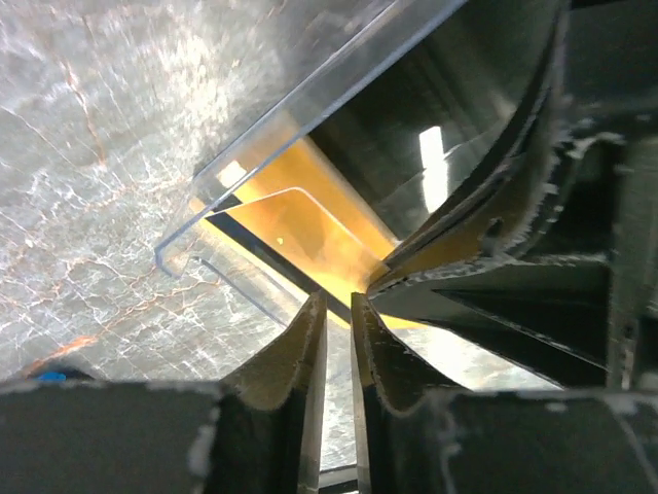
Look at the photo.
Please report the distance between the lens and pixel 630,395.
Around 0.033 m
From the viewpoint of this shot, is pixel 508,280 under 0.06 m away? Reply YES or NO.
NO
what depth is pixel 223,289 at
Around 0.243 m
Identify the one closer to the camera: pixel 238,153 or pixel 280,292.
Pixel 238,153
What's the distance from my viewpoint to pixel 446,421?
Around 0.032 m
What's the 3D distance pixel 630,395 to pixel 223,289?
Around 0.226 m
